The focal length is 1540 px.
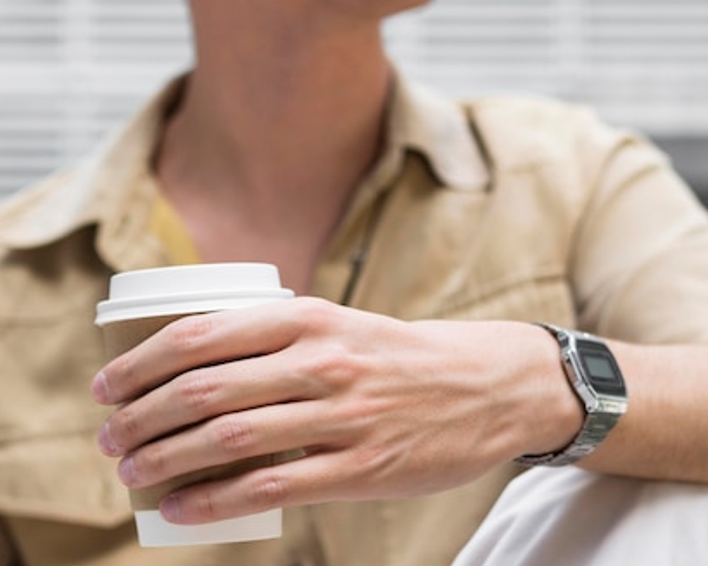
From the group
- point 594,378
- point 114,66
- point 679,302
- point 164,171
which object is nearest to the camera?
point 594,378

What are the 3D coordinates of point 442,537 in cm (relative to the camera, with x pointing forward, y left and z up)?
(179, -10, -30)

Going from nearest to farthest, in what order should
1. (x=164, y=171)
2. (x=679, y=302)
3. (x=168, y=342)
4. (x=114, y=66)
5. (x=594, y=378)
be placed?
(x=168, y=342), (x=594, y=378), (x=679, y=302), (x=164, y=171), (x=114, y=66)

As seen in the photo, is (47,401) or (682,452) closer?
(682,452)

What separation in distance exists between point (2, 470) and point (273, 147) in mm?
541

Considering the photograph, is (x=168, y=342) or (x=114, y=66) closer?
(x=168, y=342)

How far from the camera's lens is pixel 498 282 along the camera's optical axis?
1.91 meters

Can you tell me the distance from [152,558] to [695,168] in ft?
8.95

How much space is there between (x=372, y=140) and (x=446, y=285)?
0.24m

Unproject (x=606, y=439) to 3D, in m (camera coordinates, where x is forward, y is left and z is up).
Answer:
(1.35, -0.22, -0.14)

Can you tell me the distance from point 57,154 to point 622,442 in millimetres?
3239

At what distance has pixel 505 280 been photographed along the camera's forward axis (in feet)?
6.26

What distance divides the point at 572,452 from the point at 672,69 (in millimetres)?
3161

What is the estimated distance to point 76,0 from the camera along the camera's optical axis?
174 inches

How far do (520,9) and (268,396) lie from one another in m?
3.47

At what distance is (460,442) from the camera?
4.02 ft

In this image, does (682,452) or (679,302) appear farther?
(679,302)

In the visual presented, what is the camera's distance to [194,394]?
110 cm

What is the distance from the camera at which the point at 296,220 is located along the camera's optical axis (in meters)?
2.00

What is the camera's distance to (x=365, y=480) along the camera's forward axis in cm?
117

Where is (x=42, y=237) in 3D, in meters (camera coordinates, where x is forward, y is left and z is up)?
(1.96, 0.40, 0.06)

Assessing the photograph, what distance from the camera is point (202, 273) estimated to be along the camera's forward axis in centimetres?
114

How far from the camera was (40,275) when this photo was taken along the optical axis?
1.97 m
